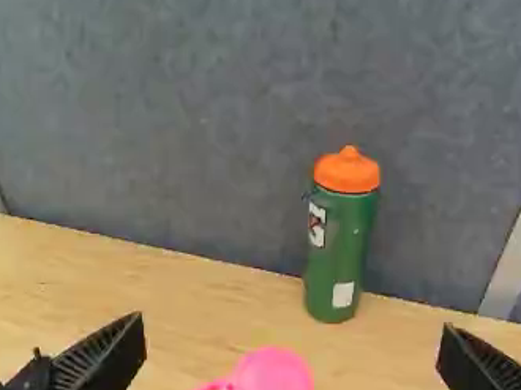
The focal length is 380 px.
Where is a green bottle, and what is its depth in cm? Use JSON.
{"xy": [348, 179], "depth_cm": 37.9}
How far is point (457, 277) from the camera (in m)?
0.521
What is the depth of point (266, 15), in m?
0.408
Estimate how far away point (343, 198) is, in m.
0.386
